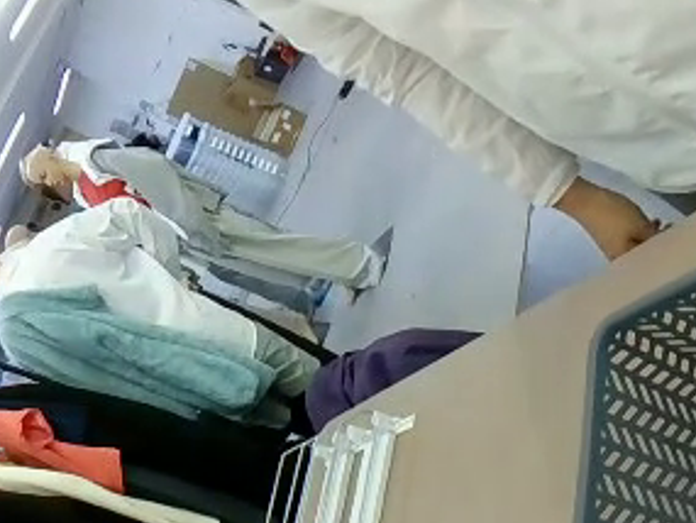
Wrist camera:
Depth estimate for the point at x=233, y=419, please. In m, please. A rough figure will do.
2.12 metres.
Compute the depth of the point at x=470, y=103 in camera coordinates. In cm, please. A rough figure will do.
82 centimetres.
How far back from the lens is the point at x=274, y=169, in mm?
5552 millimetres.
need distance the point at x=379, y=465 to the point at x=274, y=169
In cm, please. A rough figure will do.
459 centimetres.
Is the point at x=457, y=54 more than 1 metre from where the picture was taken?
No.
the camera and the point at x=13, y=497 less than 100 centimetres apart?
No.
